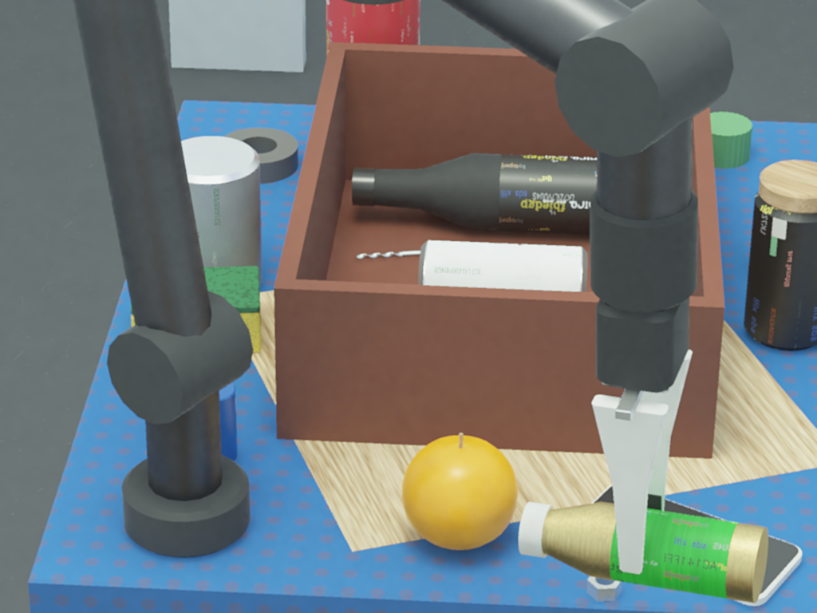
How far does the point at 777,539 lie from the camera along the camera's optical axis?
167.1 cm

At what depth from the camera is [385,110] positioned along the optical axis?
6.827ft

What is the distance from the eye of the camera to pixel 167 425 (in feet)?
5.343

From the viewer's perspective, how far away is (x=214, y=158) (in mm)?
1910

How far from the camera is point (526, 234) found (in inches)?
80.21

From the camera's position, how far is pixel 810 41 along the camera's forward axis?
4.680m

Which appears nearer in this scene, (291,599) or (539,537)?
(539,537)

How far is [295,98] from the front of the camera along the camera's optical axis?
4451 millimetres

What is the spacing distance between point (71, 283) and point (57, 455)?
0.469 meters

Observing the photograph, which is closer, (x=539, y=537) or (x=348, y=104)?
(x=539, y=537)

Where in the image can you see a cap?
(731, 140)

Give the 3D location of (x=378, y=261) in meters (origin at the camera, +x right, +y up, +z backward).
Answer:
(-0.023, 0.035, -1.997)

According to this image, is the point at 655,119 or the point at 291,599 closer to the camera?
the point at 655,119

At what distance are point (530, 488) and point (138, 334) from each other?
12.00 inches

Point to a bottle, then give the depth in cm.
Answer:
(666, 548), 142.4 cm

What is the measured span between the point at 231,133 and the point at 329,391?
17.72 inches

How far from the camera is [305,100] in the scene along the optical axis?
444.5 cm

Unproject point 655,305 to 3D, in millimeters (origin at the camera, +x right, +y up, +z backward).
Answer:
(128, 1, -1336)

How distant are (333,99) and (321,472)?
1.162 ft
